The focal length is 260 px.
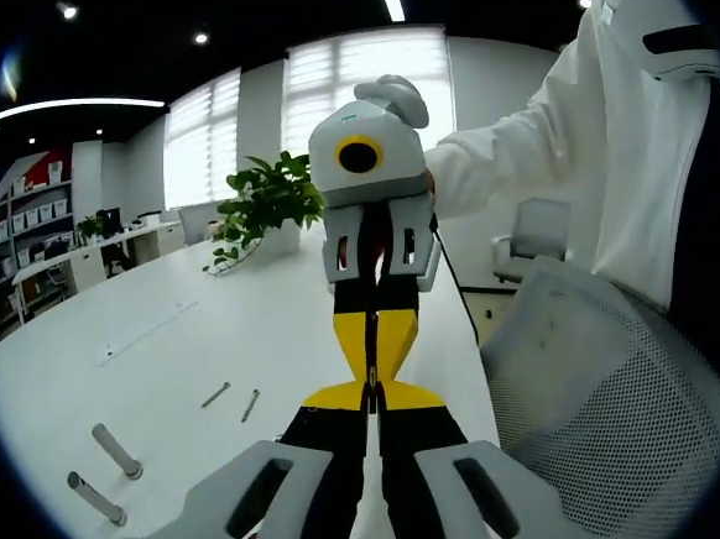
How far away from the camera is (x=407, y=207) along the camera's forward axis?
6.84 inches

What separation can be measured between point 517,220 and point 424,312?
5.686ft

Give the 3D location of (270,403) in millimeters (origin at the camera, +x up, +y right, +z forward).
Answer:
(-154, -104, 260)

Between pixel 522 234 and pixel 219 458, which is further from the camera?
pixel 522 234

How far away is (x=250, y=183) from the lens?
0.815 m

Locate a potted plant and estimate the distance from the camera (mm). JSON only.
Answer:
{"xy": [266, 202], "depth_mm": 778}

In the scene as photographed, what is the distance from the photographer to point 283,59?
2.109 m

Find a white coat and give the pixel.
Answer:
[599,151]

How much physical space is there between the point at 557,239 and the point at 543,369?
193.2 cm

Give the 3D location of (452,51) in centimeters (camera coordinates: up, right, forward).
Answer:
(207.9, 85.7, 172.6)

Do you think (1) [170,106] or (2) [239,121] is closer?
(2) [239,121]

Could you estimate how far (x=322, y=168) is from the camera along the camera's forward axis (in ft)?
0.506

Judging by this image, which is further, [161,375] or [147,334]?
[147,334]

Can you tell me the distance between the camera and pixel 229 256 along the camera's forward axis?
0.678 meters

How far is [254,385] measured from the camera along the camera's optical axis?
0.945 feet

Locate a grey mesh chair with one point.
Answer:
(599, 387)

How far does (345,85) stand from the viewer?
211.8cm

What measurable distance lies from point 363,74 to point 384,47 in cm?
38.7

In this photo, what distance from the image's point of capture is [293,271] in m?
0.717

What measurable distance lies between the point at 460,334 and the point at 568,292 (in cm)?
19.7
